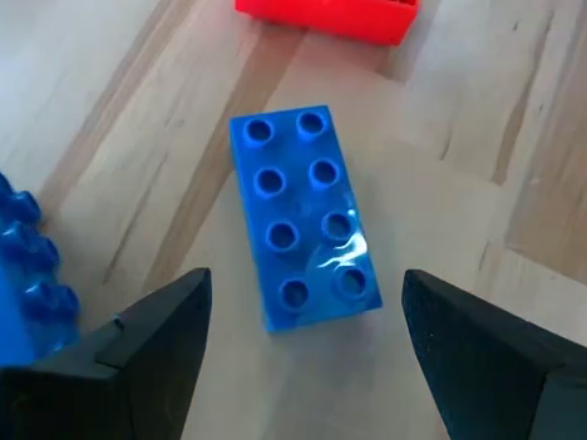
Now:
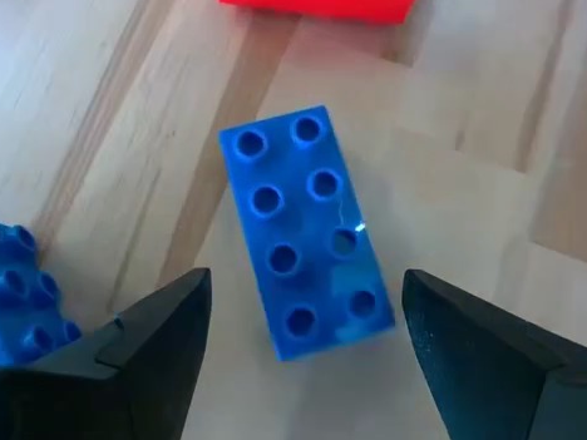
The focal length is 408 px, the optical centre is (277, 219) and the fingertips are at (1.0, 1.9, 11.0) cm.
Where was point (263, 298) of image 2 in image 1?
[259, 270]
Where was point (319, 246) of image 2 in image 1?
[315, 227]
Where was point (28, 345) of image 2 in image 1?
[31, 295]
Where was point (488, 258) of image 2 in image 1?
[466, 258]
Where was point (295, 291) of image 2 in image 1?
[291, 266]
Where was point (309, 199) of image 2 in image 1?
[309, 185]
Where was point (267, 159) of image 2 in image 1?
[273, 146]
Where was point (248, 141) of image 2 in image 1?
[257, 128]
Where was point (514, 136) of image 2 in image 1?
[492, 153]
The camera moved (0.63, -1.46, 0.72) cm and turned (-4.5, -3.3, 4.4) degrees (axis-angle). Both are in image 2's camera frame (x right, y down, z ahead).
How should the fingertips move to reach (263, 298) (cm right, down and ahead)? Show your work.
Same point in image 1: (259, 270)
Lens distortion: small
Corrected for the turn = (259, 270) rotated by (4.5, 3.3, -4.4) degrees = (285, 238)
Shift in y = 238 − 298 = -60 px
Pixels from centre = 238 − 219 = 19 px
Depth = (focal length × move down − pixels from centre × move ahead) ÷ shift = (408 × (-1.46) − 19 × 0.72) ÷ (-60) = (-595.68 − 13.68) ÷ (-60) = -609.36 ÷ (-60) = 10.2 cm
Right of the camera = (x − centre x) × depth ÷ focal length = (263 − 277) × 10.2 ÷ 408 = -0.3 cm
Down from the camera = (y − centre y) × depth ÷ focal length = (298 − 219) × 10.2 ÷ 408 = 2.0 cm
Offset = (right, down, depth) − fingertips = (-0.3, 2.0, 10.2) − (1.0, 1.9, 11.0) = (-1.3, 0.1, -0.8) cm
Between the fingers? yes
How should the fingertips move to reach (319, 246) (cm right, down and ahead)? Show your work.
Same point in image 1: (315, 227)
Lens distortion: small
Corrected for the turn = (315, 227) rotated by (4.5, 3.3, -4.4) degrees = (338, 191)
Shift in y = 191 − 246 = -55 px
Pixels from centre = 191 − 219 = -28 px
Depth = (focal length × move down − pixels from centre × move ahead) ÷ shift = (408 × (-1.46) − (-28) × 0.72) ÷ (-55) = (-595.68 − (-20.16)) ÷ (-55) = -575.52 ÷ (-55) = 10.5 cm
Right of the camera = (x − centre x) × depth ÷ focal length = (319 − 277) × 10.5 ÷ 408 = 1.1 cm
Down from the camera = (y − centre y) × depth ÷ focal length = (246 − 219) × 10.5 ÷ 408 = 0.7 cm
Offset = (right, down, depth) − fingertips = (1.1, 0.7, 10.5) − (1.0, 1.9, 11.0) = (0.1, -1.2, -0.5) cm
Between the fingers? maybe
